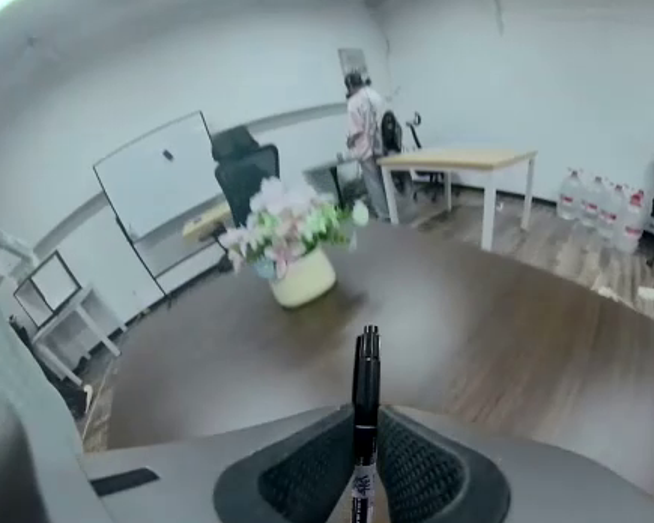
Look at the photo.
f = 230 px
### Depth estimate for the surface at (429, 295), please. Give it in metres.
0.33

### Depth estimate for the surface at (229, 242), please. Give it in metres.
0.39

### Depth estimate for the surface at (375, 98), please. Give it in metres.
1.96

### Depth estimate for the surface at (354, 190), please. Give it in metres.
3.38

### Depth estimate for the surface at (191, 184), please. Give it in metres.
2.32

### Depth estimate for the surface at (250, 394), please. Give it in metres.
0.28

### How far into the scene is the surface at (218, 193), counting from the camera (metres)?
2.50

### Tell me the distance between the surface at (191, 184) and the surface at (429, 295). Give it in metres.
2.72

